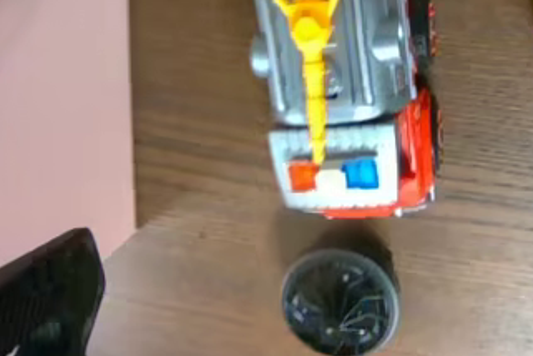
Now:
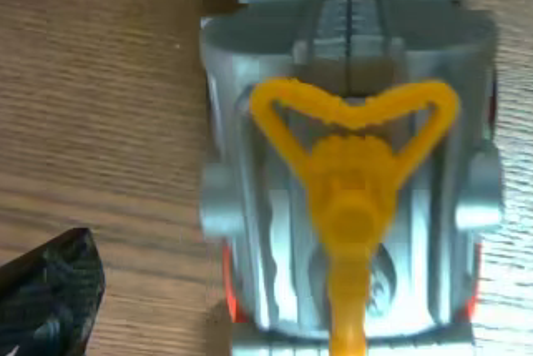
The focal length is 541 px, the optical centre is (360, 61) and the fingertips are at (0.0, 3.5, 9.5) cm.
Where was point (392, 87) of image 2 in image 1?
out of view
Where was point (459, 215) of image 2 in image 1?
[375, 49]
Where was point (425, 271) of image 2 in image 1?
[362, 82]
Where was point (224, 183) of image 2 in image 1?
[262, 43]
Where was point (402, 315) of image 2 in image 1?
[352, 108]
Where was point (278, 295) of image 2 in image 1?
[287, 96]
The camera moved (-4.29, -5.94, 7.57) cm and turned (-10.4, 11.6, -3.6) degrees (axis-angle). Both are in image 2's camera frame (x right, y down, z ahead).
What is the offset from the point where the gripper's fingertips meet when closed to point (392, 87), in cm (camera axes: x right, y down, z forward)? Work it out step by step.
Match in image 1: out of view, so can't triangulate
Estimated depth ≈ 7.8 cm
Right of the camera = (x − centre x) × depth ÷ focal length = (392 − 360) × 7.8 ÷ 541 = 0.5 cm
Down from the camera = (y − centre y) × depth ÷ focal length = (87 − 61) × 7.8 ÷ 541 = 0.4 cm
Offset = (right, down, depth) − fingertips = (0.5, 0.4, 7.8) − (0.0, 3.5, 9.5) = (0.5, -3.1, -1.7) cm
Would closing now pinch that exact spot? no
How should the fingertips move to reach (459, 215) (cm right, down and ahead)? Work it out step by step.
Match in image 1: (375, 49)
Lens distortion: small
Corrected for the turn = (375, 49) rotated by (10.4, -11.6, 3.6) degrees = (267, -54)
Parallax in y = -54 − 215 = -269 px
Pixels from centre = -54 − 61 = -115 px
Depth = (focal length × move down − pixels from centre × move ahead) ÷ parallax = (541 × (-5.94) − (-115) × 7.57) ÷ (-269) = (-3213.54 − (-870.55)) ÷ (-269) = -2342.99 ÷ (-269) = 8.7 cm
Right of the camera = (x − centre x) × depth ÷ focal length = (459 − 360) × 8.7 ÷ 541 = 1.6 cm
Down from the camera = (y − centre y) × depth ÷ focal length = (215 − 61) × 8.7 ÷ 541 = 2.5 cm
Offset = (right, down, depth) − fingertips = (1.6, 2.5, 8.7) − (0.0, 3.5, 9.5) = (1.6, -1.0, -0.8) cm
Would closing now pinch that exact spot? maybe
